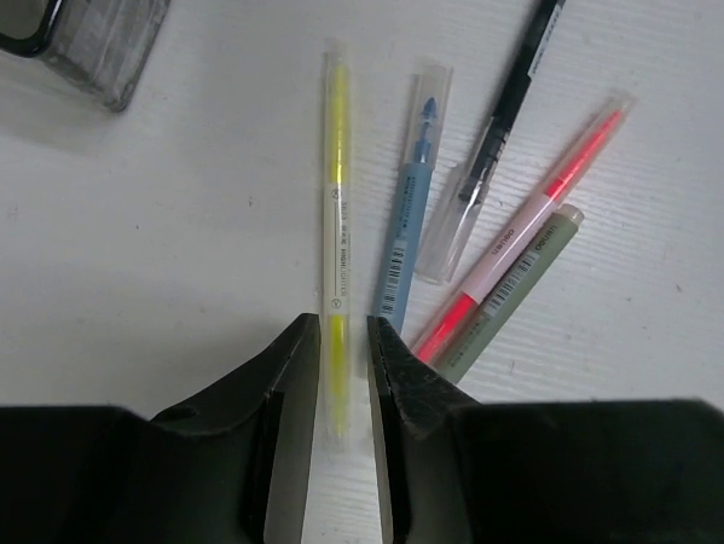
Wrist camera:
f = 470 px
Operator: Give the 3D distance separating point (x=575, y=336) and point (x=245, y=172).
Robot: 5.7 in
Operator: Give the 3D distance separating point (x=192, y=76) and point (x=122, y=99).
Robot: 1.1 in
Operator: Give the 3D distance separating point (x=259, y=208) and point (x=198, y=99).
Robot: 1.9 in
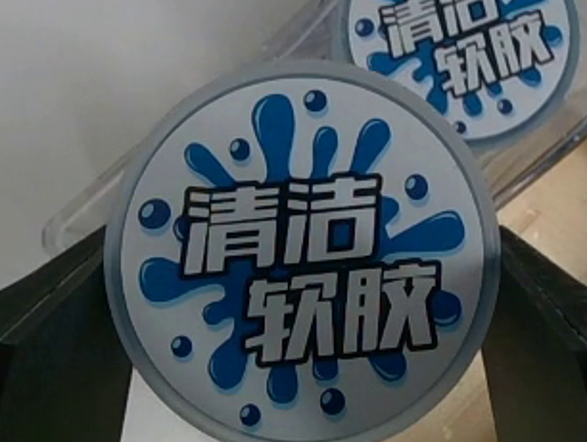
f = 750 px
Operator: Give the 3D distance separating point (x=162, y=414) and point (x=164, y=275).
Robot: 6.0 in
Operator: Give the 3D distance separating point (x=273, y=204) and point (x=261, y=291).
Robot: 0.5 in
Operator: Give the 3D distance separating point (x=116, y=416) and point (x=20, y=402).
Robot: 1.5 in
